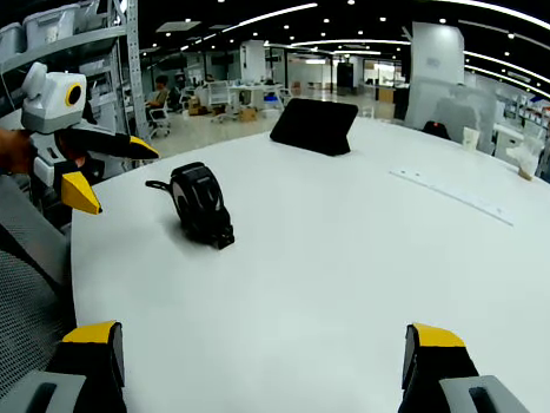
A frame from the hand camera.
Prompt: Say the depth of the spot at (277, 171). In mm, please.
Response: Roughly 485mm.

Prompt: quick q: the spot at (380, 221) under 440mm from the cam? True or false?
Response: True.

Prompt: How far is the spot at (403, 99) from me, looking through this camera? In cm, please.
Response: Roughly 436.7cm.

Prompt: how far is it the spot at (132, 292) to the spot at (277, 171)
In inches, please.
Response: Roughly 13.6in.

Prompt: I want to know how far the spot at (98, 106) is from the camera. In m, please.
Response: Roughly 0.806m.

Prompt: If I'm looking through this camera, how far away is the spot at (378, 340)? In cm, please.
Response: Roughly 17.5cm.

